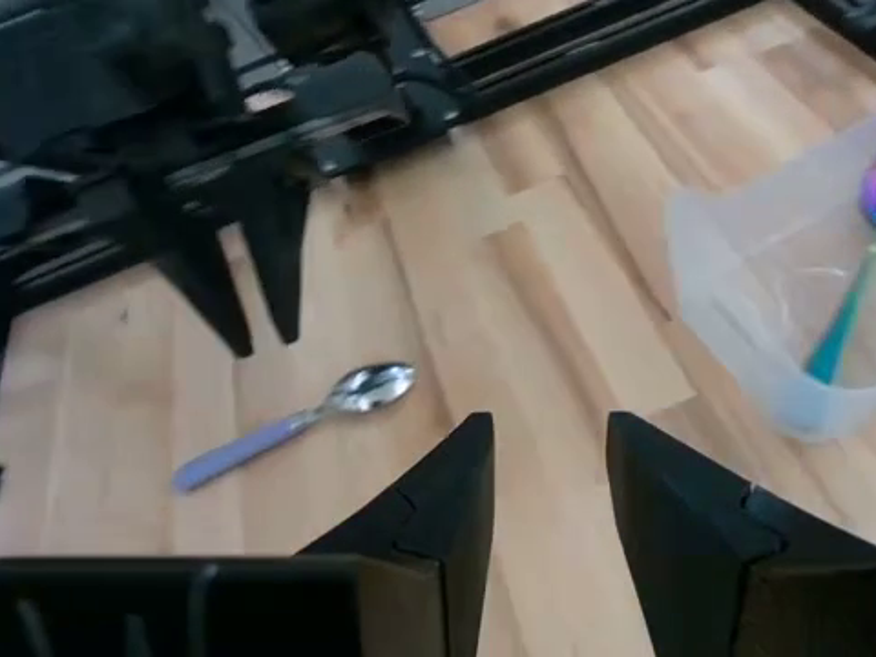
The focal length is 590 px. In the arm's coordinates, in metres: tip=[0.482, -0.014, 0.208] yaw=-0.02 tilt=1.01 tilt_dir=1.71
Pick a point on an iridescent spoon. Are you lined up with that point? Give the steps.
Iridescent spoon: pixel (873, 256)
Where the gripper would land, going straight down: (634, 632)
Offset right in the picture ≈ 0.166 m
Offset up in the picture ≈ 0.194 m
Picture right, in the arm's axes = (cos(yaw), sin(yaw)) = (cos(-0.02), sin(-0.02)) = (1.000, -0.020)
Picture up, in the arm's axes = (-sin(yaw), cos(yaw)) = (0.020, 1.000)
Move = offset right * picture right + offset up * picture up = 0.166 * (1.000, -0.020) + 0.194 * (0.020, 1.000) = (0.170, 0.191) m
Target = tip + move = (0.482, -0.014) + (0.170, 0.191) = (0.652, 0.177) m
Distance to move = sqrt(0.170^2 + 0.191^2) = 0.256 m
Lined up (within 0.02 m)? 0.256 >= 0.02, so no
